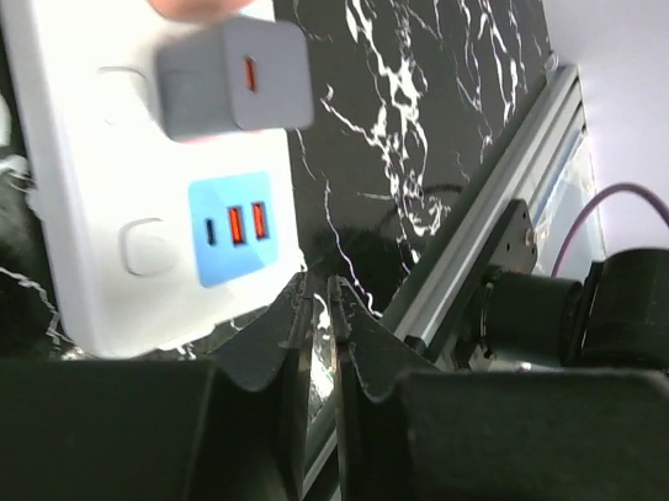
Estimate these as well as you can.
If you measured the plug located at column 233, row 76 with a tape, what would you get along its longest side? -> 42 millimetres
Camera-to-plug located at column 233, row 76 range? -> 115 millimetres
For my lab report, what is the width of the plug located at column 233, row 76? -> 26 millimetres
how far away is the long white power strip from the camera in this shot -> 138 millimetres
